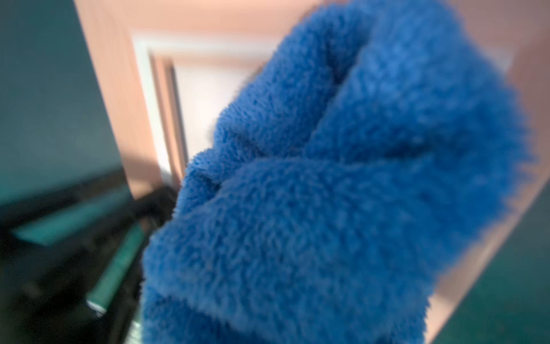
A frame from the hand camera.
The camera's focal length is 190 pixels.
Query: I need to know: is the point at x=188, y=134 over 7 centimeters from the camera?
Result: yes
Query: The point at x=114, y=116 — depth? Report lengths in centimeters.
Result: 8.6 centimeters from the camera.
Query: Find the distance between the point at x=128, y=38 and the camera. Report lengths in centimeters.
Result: It's roughly 7.4 centimeters from the lens.
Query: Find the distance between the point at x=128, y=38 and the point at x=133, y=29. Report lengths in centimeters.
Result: About 0.4 centimeters.
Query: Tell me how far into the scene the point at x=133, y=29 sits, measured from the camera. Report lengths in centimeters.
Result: Somewhere near 7.3 centimeters.
